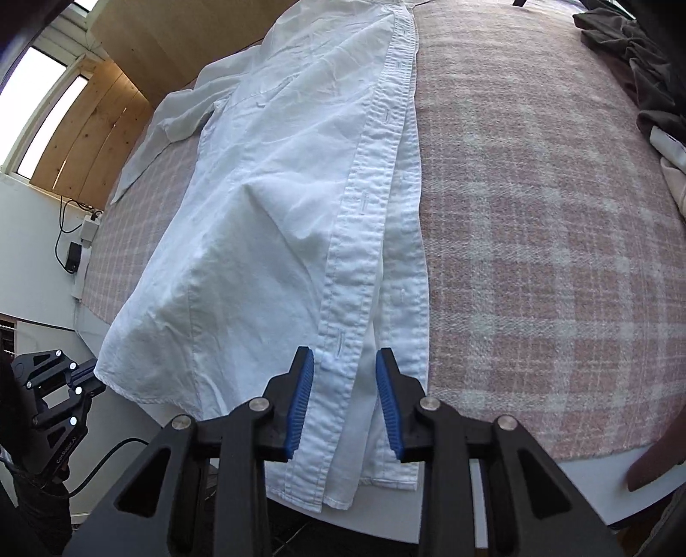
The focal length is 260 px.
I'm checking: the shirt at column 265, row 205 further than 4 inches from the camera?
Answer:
Yep
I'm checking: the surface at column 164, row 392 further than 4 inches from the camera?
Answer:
Yep
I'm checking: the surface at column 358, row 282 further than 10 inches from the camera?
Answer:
Nope
